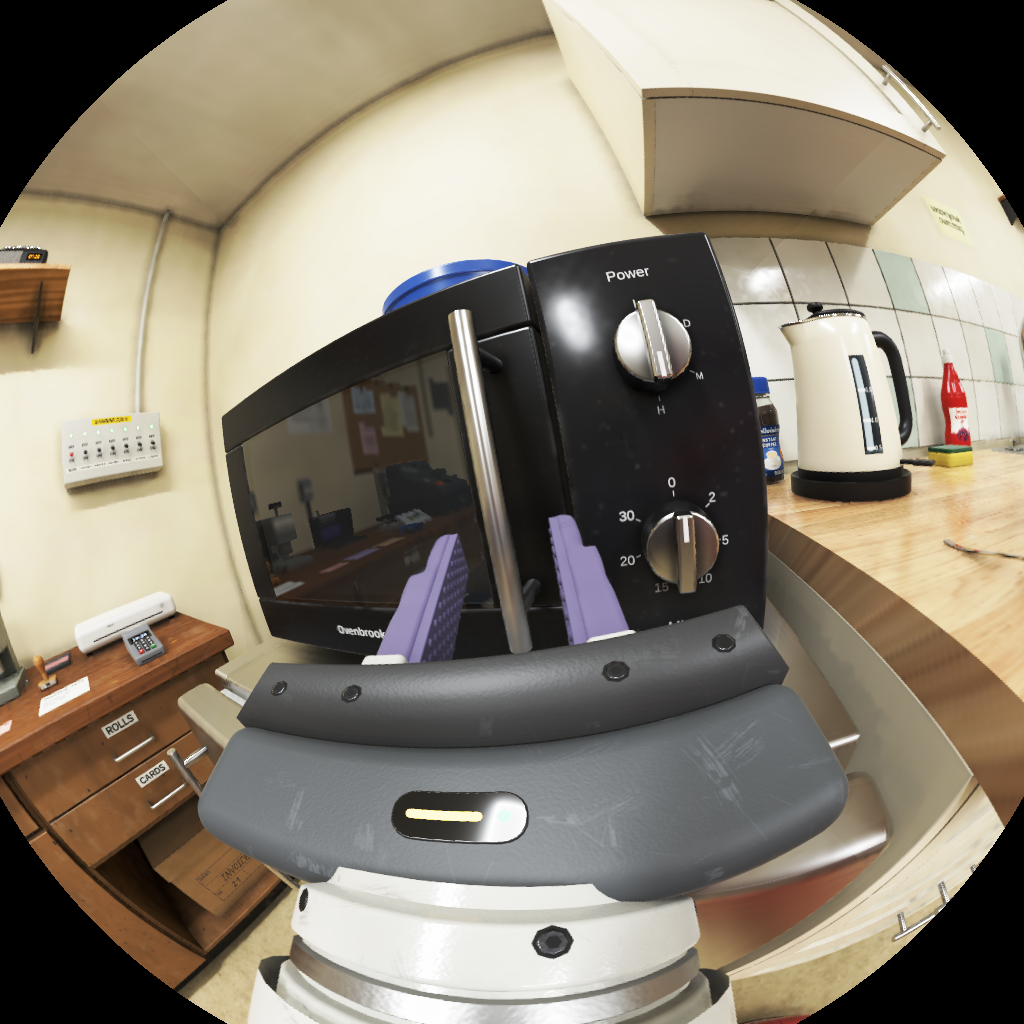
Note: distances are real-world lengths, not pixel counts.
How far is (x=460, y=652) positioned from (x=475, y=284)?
0.241 m

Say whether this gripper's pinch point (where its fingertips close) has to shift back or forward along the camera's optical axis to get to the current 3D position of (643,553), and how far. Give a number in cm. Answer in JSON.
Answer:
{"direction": "forward", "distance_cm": 3.0}

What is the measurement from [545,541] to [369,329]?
0.184m

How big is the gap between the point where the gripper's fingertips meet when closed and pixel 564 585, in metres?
0.054

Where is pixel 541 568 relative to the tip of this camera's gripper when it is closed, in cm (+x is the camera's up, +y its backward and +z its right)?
(-1.8, -5.0, 1.9)

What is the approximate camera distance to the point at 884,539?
0.518 feet

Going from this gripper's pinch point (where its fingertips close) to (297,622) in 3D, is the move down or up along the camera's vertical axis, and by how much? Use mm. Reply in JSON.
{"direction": "down", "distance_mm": 95}

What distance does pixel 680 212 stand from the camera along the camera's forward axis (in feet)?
1.504

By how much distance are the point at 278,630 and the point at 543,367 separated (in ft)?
1.197

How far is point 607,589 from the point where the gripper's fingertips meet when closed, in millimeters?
65

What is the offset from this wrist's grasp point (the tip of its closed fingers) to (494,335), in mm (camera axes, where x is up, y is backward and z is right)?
(116, -34, -8)

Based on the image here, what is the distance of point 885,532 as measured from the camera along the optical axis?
16.7 centimetres

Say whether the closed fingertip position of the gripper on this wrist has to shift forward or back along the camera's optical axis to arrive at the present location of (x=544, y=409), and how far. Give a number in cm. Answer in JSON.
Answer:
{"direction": "forward", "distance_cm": 3.2}

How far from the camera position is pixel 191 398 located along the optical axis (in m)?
0.928

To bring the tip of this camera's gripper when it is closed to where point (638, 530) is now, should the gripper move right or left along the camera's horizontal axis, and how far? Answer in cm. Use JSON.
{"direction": "right", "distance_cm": 7.0}

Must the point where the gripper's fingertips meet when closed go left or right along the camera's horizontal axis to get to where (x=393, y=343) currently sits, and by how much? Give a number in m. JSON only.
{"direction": "left", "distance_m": 0.075}

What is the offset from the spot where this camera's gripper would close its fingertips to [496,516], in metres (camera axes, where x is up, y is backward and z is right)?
(0.012, -0.005, -0.005)

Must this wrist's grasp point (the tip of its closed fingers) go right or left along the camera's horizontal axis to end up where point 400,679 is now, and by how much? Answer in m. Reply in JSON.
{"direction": "left", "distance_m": 0.020}

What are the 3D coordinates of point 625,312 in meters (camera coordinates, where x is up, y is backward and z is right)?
(0.105, -0.160, 0.060)

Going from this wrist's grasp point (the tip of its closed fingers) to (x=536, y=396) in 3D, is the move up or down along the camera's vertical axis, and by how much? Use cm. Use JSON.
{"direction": "up", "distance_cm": 7.7}
